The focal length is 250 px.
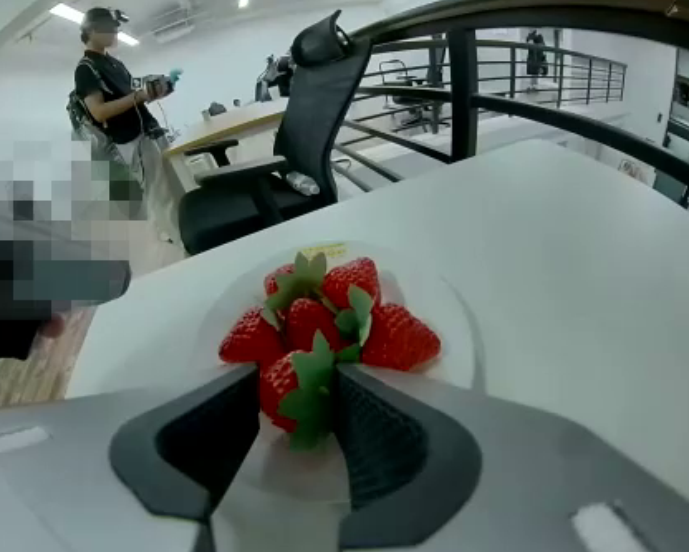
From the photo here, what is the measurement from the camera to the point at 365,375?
97 millimetres

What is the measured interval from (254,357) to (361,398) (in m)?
0.06

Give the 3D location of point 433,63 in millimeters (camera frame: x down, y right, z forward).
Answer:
(-1998, 950, 1890)

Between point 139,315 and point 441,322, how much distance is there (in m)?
0.22

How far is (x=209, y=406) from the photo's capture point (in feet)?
0.23

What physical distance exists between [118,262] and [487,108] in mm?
686

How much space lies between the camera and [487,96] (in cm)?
44.5

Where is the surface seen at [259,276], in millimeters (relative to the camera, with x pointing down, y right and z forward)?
(1, -59, 166)

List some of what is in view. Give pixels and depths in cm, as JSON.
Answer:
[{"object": "green leafy cap", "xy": [295, 397], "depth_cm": 10.1}, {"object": "round white plate", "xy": [452, 335], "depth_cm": 12.4}]

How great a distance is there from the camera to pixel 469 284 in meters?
0.15

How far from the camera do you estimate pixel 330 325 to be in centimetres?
12.2

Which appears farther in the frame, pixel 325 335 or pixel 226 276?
pixel 226 276

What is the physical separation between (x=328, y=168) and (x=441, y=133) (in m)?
2.16

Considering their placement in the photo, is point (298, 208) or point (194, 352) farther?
point (298, 208)

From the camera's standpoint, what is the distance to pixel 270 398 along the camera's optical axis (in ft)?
0.33

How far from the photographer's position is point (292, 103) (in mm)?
903

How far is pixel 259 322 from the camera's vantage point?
123 millimetres

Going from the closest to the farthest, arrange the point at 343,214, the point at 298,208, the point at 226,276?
1. the point at 226,276
2. the point at 343,214
3. the point at 298,208
